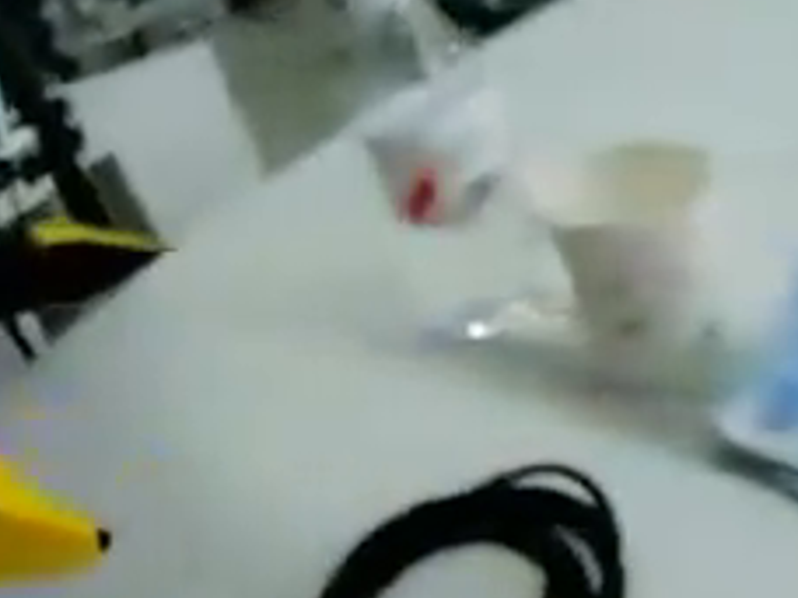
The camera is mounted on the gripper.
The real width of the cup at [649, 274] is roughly 50 millimetres.
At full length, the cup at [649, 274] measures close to 85 millimetres.
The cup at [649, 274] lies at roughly 252 millimetres from the camera.
